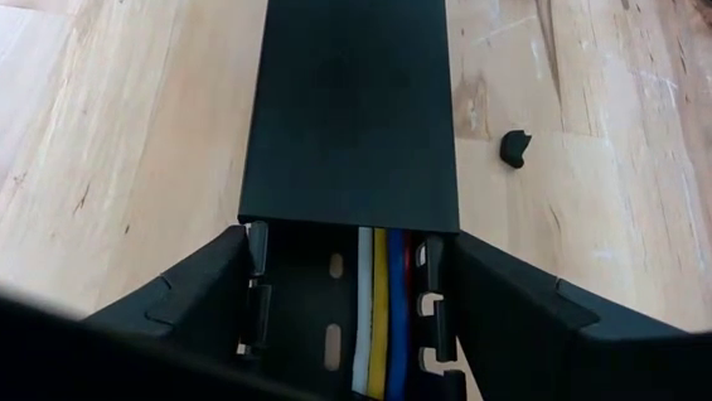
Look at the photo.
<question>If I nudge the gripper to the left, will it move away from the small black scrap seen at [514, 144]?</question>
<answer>Yes</answer>
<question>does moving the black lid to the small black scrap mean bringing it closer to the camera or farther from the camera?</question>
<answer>farther</answer>
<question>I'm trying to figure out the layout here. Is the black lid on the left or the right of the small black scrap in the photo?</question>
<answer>left</answer>
